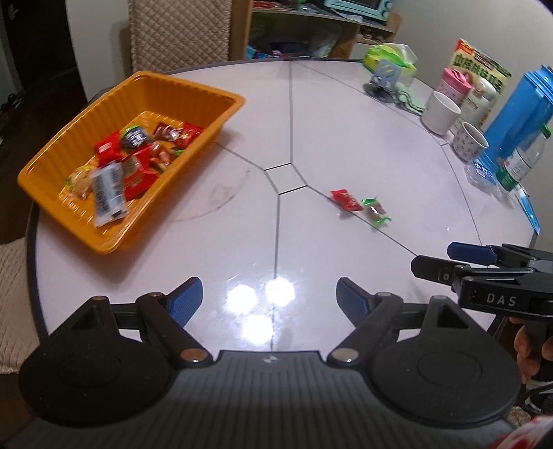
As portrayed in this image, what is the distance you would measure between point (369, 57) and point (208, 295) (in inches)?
29.87

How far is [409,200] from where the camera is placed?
1.230 ft

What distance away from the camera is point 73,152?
283mm

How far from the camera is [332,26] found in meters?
1.053

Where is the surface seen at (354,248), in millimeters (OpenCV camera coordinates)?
(106, 38, 310)

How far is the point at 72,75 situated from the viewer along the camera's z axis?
1.695 meters

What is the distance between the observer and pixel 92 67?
2.995 feet

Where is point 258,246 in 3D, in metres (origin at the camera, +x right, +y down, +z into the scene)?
(-0.013, 0.032, 0.293)

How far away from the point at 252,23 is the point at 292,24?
250 mm

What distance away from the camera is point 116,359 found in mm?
51

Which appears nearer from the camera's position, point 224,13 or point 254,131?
point 254,131

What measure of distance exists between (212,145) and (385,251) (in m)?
0.288

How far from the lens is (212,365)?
56 mm

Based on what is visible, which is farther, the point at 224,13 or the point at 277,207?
the point at 224,13

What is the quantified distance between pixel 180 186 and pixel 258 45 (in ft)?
3.942

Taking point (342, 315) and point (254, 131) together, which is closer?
point (342, 315)

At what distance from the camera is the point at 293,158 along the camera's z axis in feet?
1.238

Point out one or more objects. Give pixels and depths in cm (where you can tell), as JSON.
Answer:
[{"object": "red snack packet", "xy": [345, 199], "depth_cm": 32.7}, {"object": "water bottle", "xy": [521, 162]}, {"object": "blue box", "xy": [521, 114]}, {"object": "green snack packet", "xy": [376, 210], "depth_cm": 32.7}, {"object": "orange tray", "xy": [52, 152]}, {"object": "green tissue pack", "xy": [390, 57]}]
